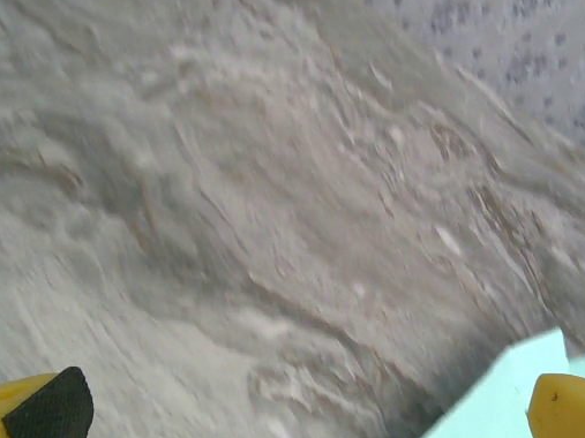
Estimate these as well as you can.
What is the depth value of the point at 492,214?
1. 0.226 m
2. 0.443 m
Answer: 2
Where along the depth axis is the point at 22,25, counting from the camera?
1. 0.314 m
2. 0.151 m
Answer: 1
How much distance separates the camera from the point at 305,55?
1. 0.252 m
2. 0.427 m
Answer: 2
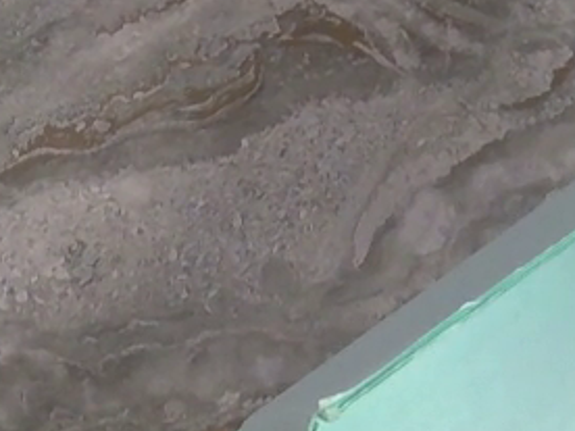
What is the depth value of the point at 19,113?
1. 0.275 m
2. 0.169 m
Answer: 1
Where along the depth axis is the point at 430,346, counting from the camera?
1. 0.056 m
2. 0.229 m
3. 0.113 m
Answer: 3
How much distance separates the camera from the point at 86,273?
1. 0.245 m
2. 0.131 m
3. 0.855 m
4. 0.457 m
Answer: 1
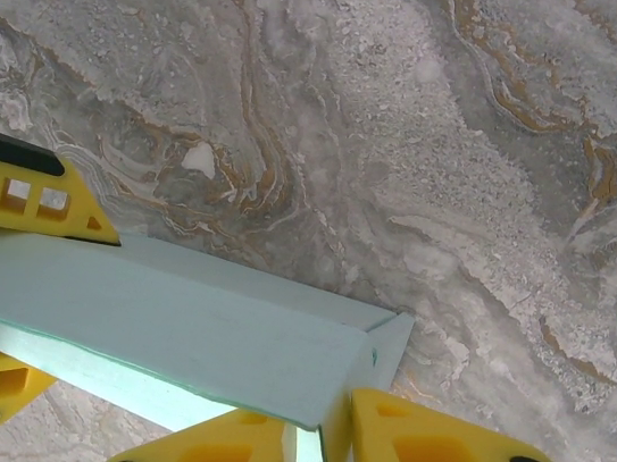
What is the depth value of the point at 400,333?
1. 0.190 m
2. 0.087 m
Answer: 1
Where along the depth axis is the point at 584,117, counting from the camera?
1. 0.939 m
2. 0.429 m
3. 0.196 m
4. 0.089 m
Answer: 3
How much distance separates the camera from the point at 558,243?
1. 0.071 m
2. 0.118 m
3. 0.195 m
4. 0.321 m
Answer: 3
